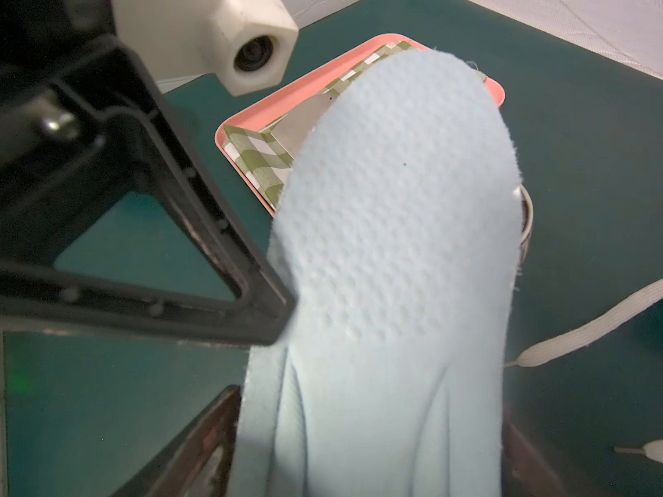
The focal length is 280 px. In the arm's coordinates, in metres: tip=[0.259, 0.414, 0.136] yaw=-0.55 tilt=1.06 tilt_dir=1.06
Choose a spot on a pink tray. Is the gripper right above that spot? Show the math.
Pink tray: at (277, 104)
Spot straight below the gripper: (350, 403)
Offset right in the picture ≈ -0.112 m
Offset up in the picture ≈ 0.356 m
Picture right, in the arm's axes = (cos(yaw), sin(yaw)) = (cos(-0.55), sin(-0.55)) = (0.853, -0.523)
Picture up, in the arm's axes = (-sin(yaw), cos(yaw)) = (0.523, 0.853)
Move = offset right × picture right + offset up × picture up = -0.112 × (0.853, -0.523) + 0.356 × (0.523, 0.853) = (0.091, 0.362) m
New position = tip + move = (0.259, 0.414) + (0.091, 0.362) = (0.350, 0.776) m
Length of the move = √(0.091² + 0.362²) = 0.373 m
Lined up (within 0.02 m)? 0.373 ≥ 0.02, so no
